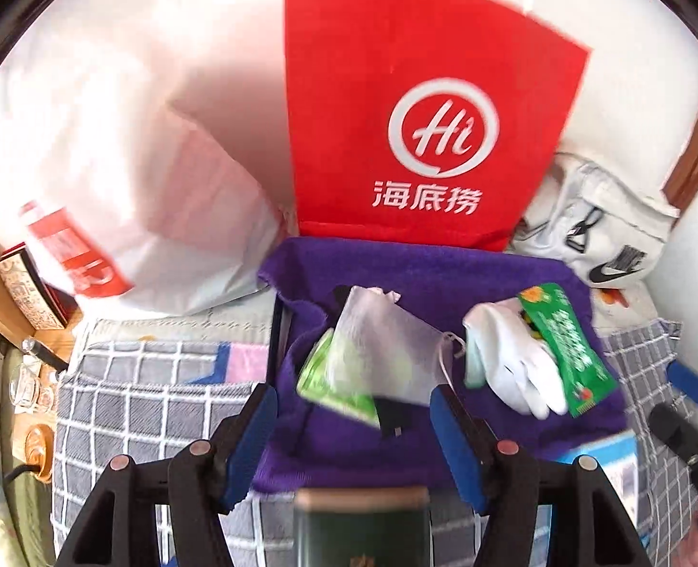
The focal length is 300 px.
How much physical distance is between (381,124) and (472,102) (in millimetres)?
70

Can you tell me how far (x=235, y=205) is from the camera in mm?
215

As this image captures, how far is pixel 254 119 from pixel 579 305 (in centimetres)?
40.9

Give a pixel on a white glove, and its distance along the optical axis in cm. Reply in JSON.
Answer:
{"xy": [517, 360], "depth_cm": 21.0}

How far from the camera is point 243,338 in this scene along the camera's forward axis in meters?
0.250

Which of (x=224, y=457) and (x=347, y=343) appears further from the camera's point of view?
(x=347, y=343)

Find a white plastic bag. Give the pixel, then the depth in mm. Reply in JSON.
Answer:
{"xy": [157, 207], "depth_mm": 142}

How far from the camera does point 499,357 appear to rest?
0.217 meters

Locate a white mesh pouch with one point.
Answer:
[387, 351]

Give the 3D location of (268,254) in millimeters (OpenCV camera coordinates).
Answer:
(-75, -28, 267)

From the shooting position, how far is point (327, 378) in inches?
7.58

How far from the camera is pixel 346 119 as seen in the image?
0.187 meters

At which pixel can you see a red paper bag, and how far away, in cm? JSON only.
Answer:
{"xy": [421, 140], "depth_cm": 19.9}

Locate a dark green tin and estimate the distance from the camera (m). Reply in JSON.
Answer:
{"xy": [363, 542], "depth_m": 0.113}

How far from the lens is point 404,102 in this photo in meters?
0.175

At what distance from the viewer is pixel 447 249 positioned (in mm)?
284

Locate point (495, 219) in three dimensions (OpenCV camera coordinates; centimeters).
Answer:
(14.5, -6.7, 26.4)

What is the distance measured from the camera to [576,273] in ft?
0.975

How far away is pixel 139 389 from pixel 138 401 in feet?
0.038

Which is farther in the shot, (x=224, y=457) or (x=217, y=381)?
(x=217, y=381)

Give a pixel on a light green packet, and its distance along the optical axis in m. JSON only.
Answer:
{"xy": [337, 399], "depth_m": 0.198}

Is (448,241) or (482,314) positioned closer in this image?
(482,314)

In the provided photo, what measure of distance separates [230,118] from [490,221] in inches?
11.37
